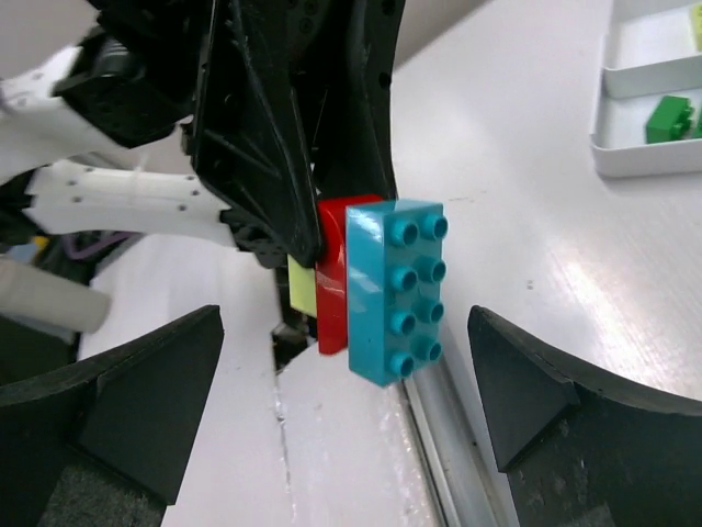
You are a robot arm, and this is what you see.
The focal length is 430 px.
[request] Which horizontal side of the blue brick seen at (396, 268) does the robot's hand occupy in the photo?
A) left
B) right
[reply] A)
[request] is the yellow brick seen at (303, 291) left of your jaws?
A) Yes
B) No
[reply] A)
